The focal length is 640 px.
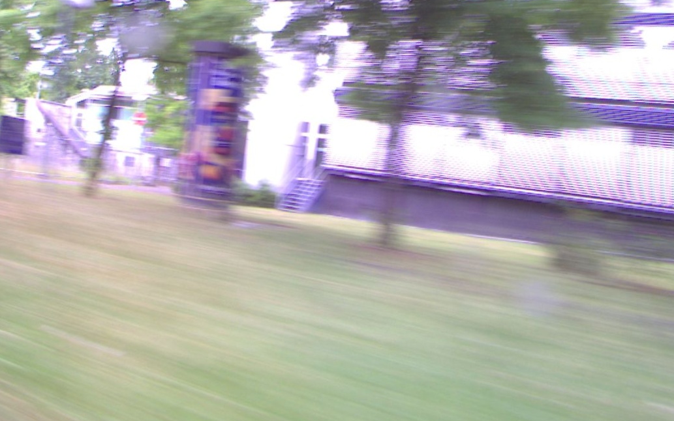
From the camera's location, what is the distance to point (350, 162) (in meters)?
29.3

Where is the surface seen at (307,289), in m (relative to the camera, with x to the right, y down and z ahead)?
(-0.24, 0.61, 5.12)

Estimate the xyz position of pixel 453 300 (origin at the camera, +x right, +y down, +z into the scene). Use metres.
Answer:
(1.11, 0.83, 6.24)

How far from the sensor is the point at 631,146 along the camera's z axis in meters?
24.4

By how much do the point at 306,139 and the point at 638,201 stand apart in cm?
1652

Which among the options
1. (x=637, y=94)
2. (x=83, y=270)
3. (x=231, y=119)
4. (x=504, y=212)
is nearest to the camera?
(x=83, y=270)

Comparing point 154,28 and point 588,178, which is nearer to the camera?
point 154,28

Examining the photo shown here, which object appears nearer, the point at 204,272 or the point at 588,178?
the point at 204,272

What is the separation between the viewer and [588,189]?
25.0 meters

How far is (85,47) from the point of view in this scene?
2043 centimetres

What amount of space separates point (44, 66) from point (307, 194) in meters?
14.7

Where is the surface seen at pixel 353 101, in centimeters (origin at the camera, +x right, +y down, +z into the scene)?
(41, -258, 1582)

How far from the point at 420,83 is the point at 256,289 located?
11.3m

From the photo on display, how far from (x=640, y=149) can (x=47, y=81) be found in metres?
20.7

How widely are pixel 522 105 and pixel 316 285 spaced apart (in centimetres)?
850

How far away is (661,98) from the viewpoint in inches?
943

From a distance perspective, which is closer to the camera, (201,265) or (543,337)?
(201,265)

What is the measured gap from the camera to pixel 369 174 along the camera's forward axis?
94.9 feet

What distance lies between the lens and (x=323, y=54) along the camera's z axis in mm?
11859

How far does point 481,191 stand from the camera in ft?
87.6

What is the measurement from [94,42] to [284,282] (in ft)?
64.0

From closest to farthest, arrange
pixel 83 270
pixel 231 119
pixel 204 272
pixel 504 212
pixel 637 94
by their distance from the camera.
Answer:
pixel 83 270, pixel 204 272, pixel 231 119, pixel 637 94, pixel 504 212

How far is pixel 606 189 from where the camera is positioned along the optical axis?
81.2 feet
